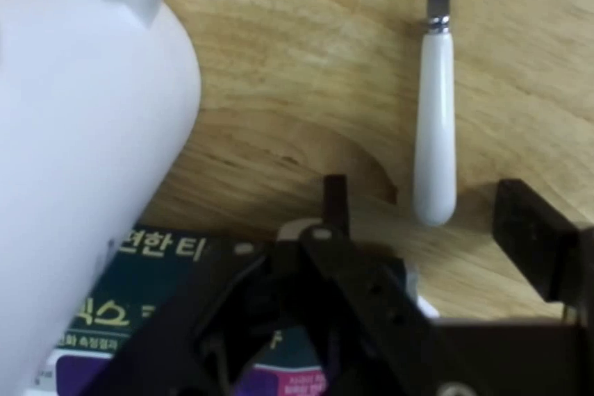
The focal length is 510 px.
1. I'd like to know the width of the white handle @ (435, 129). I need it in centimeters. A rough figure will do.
1 cm.
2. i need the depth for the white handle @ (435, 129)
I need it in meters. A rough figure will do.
0.15 m.
